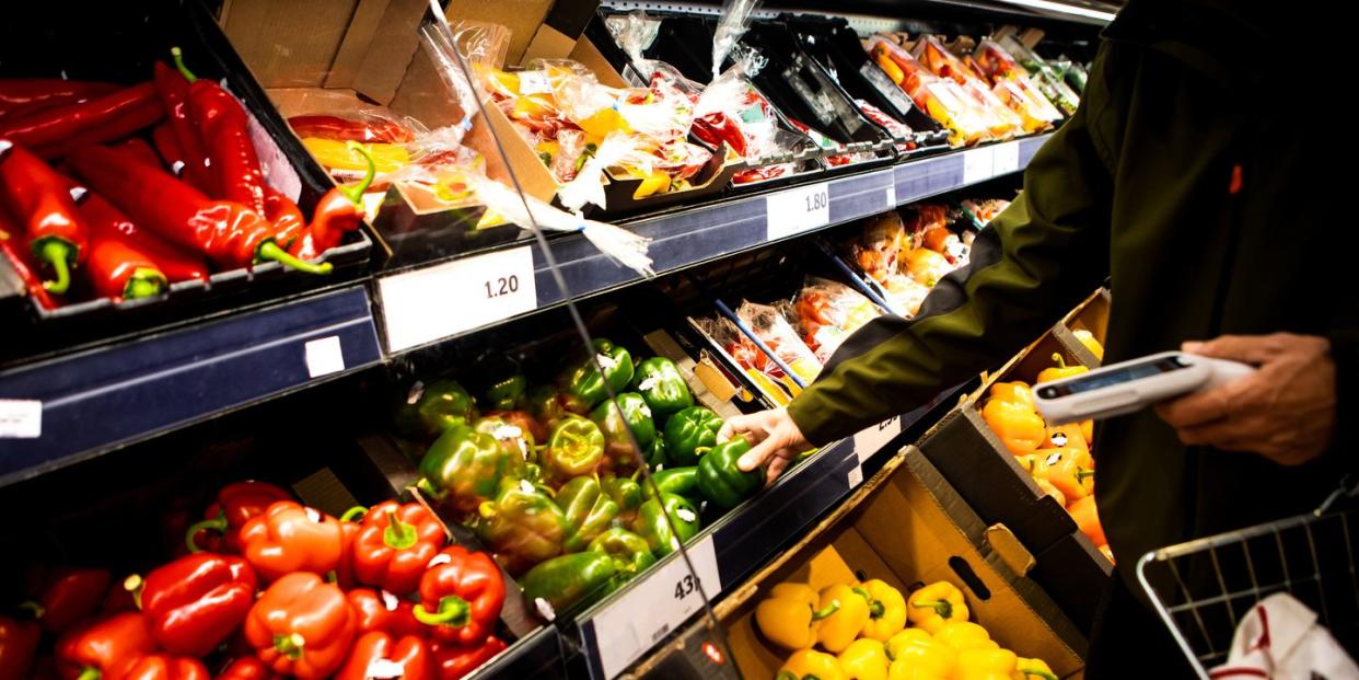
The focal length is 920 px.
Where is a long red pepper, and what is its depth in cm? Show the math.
Position in the image: (184, 212)
Opposite edges: (72, 158), (327, 273)
Size in pixels = √((327 - 72)² + (273 - 158)²) = 280 px
True size ≈ 16.9 cm
Depth = focal length · true size / size in pixels = 920 · 16.9 / 280 = 55.5 cm
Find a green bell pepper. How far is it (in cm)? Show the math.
Position in the image: (568, 580)
Opposite edges: (523, 594), (616, 567)
Size in pixels = √((616 - 523)² + (594 - 567)²) = 97 px
True size ≈ 7.3 cm
Depth = focal length · true size / size in pixels = 920 · 7.3 / 97 = 69.2 cm
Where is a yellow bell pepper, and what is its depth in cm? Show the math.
Position in the image: (791, 617)
Opposite edges: (756, 620), (838, 608)
Size in pixels = √((838 - 756)² + (620 - 608)²) = 83 px
True size ≈ 7.9 cm
Depth = focal length · true size / size in pixels = 920 · 7.9 / 83 = 87.6 cm
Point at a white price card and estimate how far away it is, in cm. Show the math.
Position in the image: (456, 297)
Opposite edges: (383, 318), (533, 275)
Size in pixels = √((533 - 383)² + (318 - 275)²) = 156 px
True size ≈ 9.9 cm
Depth = focal length · true size / size in pixels = 920 · 9.9 / 156 = 58.4 cm
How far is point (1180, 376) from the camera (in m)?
0.460
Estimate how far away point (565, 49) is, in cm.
91.1
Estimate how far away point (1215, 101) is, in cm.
53.6
